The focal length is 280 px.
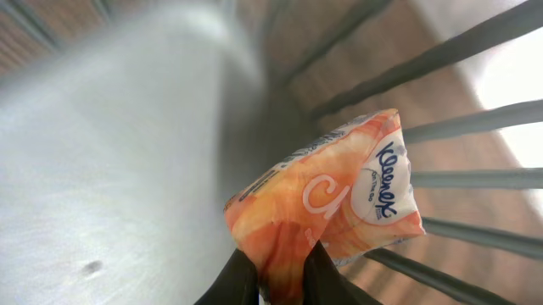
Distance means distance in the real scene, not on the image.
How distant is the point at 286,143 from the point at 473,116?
10.51 inches

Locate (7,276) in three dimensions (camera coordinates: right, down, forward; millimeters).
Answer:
(-158, 73, 162)

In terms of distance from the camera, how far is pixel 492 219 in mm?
341

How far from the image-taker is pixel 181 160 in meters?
0.20

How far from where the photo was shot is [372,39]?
11.63 inches

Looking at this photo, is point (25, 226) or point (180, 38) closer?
point (25, 226)

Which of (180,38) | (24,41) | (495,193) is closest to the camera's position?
(24,41)

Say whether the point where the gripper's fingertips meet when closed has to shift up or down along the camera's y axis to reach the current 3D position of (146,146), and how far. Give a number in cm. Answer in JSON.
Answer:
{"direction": "up", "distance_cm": 3.8}

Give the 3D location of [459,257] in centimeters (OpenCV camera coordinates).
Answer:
(21.6, 12.2, 31.9)

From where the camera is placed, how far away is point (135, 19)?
183 millimetres

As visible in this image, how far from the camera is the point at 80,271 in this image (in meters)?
0.17

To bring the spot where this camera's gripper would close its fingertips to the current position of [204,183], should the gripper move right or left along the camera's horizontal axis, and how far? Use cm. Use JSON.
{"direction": "left", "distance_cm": 5.0}

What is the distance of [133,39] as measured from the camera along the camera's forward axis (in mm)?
189

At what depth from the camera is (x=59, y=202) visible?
0.565ft

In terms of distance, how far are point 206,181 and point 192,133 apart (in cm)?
3.7

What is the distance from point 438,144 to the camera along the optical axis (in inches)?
12.58

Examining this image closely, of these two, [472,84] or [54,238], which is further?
[472,84]

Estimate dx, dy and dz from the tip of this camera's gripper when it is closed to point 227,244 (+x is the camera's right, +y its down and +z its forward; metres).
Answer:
(-0.033, 0.034, 0.109)

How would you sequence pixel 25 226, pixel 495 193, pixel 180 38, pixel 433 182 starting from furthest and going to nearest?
pixel 495 193 > pixel 433 182 > pixel 180 38 > pixel 25 226

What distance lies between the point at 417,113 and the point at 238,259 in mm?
304

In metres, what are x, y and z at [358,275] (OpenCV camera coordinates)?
(0.084, 0.122, 0.273)

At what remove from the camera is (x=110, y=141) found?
0.602 feet

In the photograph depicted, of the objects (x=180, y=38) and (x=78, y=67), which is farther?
(x=180, y=38)

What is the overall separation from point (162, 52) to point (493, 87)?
0.35m

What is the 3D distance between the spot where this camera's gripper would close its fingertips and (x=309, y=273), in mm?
31

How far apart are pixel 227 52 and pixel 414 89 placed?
22.1 cm

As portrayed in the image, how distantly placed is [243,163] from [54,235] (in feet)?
0.42
